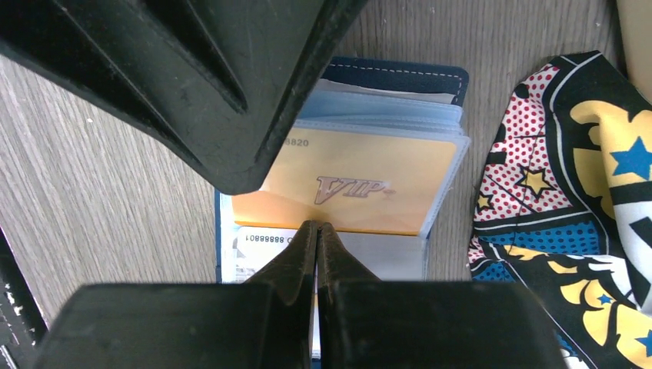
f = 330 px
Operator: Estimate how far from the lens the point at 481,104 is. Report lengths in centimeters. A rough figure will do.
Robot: The camera is 14 cm from the point at 481,104.
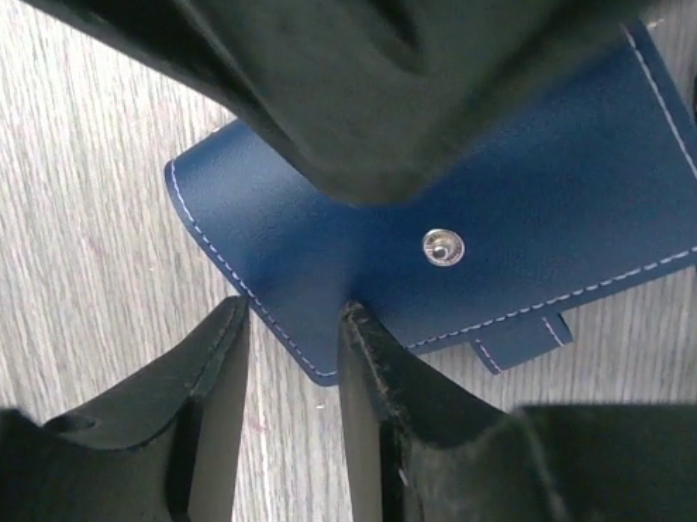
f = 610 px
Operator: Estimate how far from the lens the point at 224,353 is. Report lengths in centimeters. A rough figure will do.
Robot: The camera is 10 cm from the point at 224,353.
